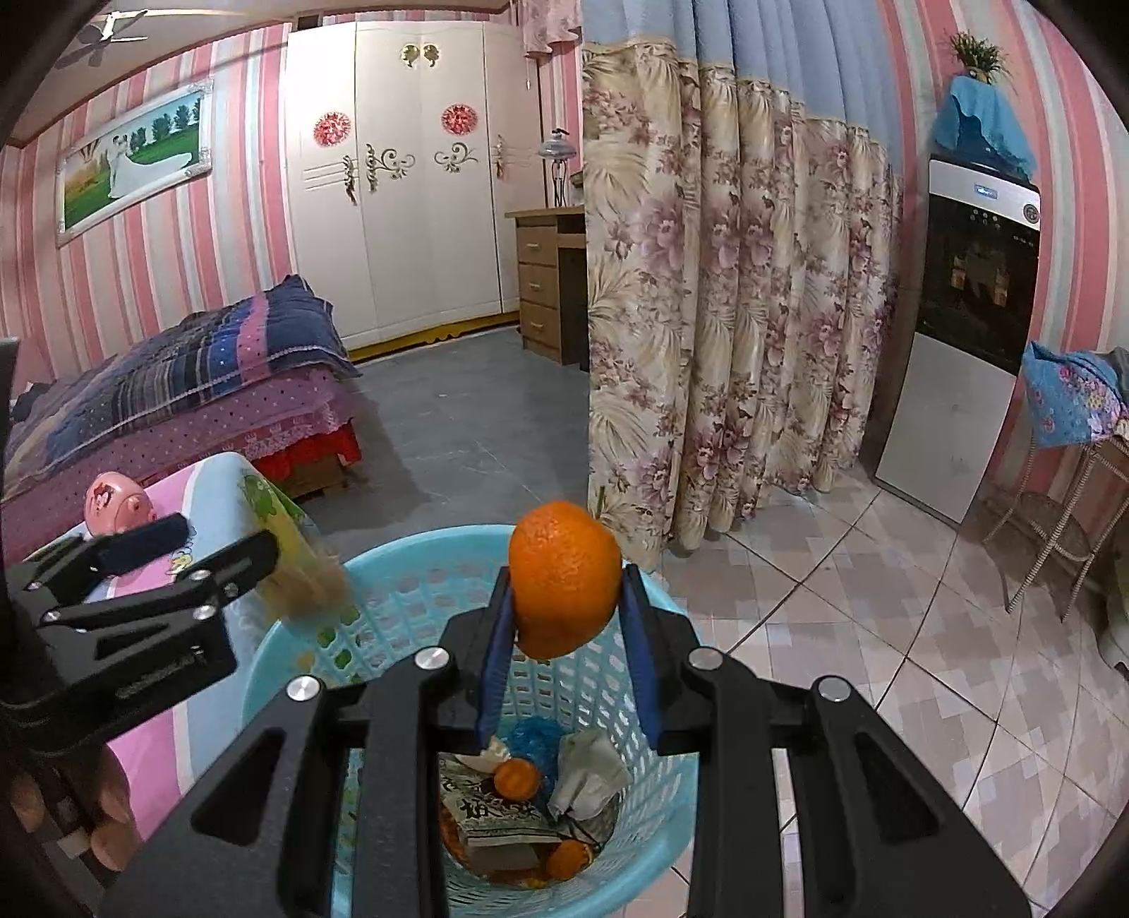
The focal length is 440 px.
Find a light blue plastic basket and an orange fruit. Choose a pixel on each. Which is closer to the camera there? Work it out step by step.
Light blue plastic basket: at (417, 581), depth ~ 27.8 cm
Orange fruit: at (566, 562), depth ~ 10.9 cm
Depths: 10.9 < 27.8
Closer: orange fruit
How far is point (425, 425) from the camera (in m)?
1.546
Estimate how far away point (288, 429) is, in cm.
96.5
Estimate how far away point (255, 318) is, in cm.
101.8
